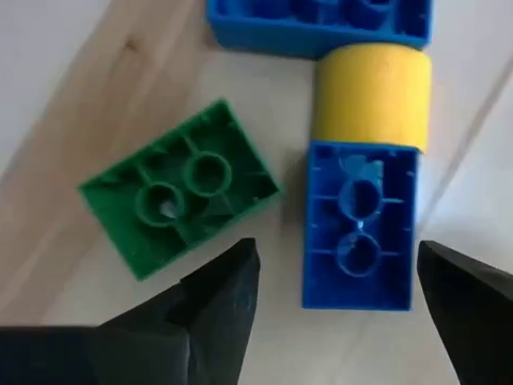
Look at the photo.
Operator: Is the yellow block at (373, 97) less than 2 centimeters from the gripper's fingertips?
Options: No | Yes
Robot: No
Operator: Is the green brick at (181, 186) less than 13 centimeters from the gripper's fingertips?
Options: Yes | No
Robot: Yes
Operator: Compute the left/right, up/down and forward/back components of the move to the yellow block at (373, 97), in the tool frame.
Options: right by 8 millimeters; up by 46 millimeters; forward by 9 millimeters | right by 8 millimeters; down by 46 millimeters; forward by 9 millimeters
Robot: right by 8 millimeters; up by 46 millimeters; forward by 9 millimeters
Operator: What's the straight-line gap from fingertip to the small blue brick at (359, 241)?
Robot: 11 millimeters
